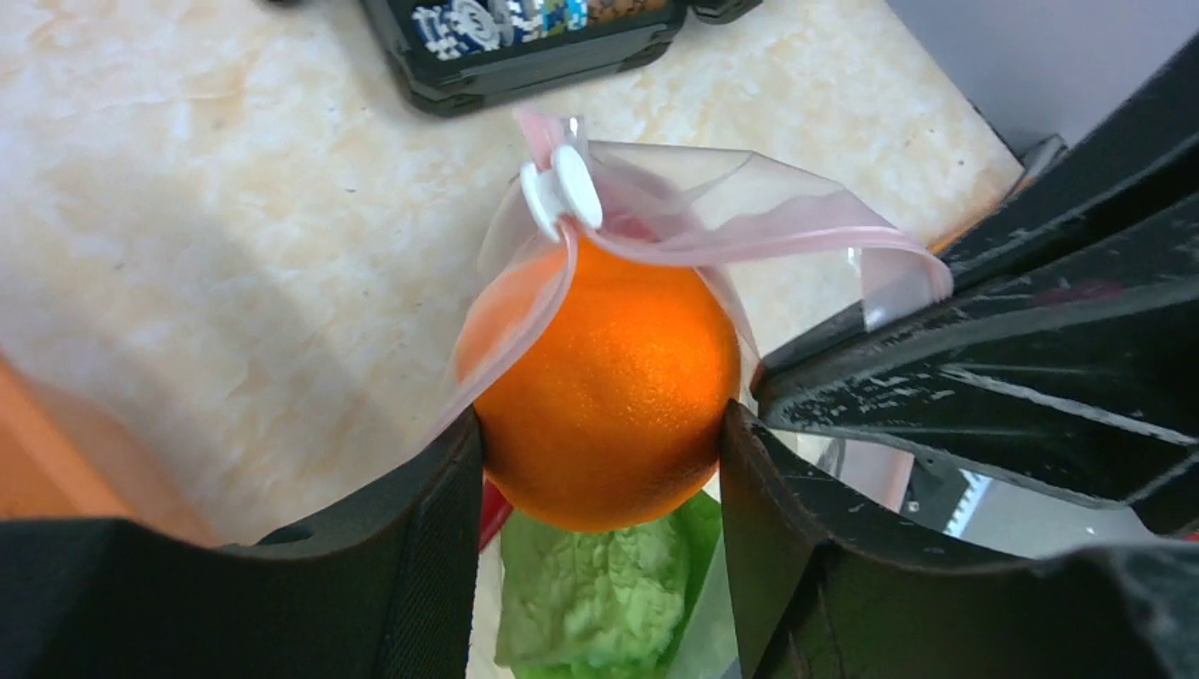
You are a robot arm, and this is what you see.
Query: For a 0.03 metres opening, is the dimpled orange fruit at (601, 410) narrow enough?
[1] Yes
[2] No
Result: 2
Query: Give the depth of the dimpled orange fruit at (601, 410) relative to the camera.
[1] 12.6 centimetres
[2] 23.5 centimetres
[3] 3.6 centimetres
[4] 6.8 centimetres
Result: 1
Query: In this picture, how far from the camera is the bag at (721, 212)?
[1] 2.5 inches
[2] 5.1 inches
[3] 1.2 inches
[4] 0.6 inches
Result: 2
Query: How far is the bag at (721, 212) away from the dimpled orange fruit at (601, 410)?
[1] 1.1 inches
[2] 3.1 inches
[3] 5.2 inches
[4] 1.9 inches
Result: 4
